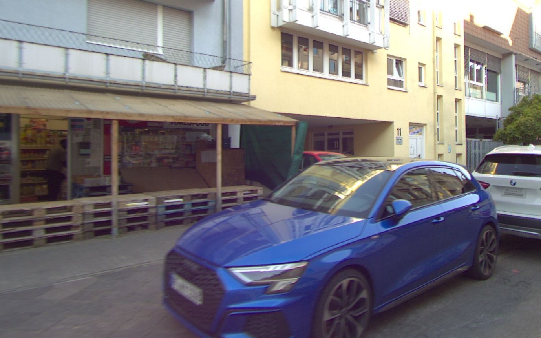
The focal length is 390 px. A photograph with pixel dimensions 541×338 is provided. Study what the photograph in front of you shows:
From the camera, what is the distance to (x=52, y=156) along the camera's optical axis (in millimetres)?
10565

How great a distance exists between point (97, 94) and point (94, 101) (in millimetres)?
925

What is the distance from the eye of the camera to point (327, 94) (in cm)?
1385

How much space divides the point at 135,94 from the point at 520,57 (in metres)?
27.6

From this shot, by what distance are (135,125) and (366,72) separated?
9.21 m

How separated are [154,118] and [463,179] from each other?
17.2 ft

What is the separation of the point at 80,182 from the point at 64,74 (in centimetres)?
234

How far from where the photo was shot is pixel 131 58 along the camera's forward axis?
8847 millimetres

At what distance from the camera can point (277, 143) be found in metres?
9.91

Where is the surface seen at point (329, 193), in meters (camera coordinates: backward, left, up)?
(-5.14, -0.79, -0.31)

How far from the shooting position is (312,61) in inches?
532

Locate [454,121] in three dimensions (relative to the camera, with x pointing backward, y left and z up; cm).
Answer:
(-1921, -940, 232)

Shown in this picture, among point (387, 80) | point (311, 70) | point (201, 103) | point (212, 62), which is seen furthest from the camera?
point (387, 80)

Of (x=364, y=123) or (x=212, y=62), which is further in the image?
(x=364, y=123)

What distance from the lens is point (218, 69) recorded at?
10.1 meters

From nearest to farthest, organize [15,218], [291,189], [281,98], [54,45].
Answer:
[291,189]
[15,218]
[54,45]
[281,98]

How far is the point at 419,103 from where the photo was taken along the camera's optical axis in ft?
57.0

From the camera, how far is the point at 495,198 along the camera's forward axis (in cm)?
487

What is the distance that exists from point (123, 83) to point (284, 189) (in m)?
5.86

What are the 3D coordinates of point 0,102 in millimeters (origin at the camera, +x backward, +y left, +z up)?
(-5911, 3901, 937)

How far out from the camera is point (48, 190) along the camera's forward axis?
34.6 feet

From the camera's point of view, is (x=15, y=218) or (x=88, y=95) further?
(x=88, y=95)
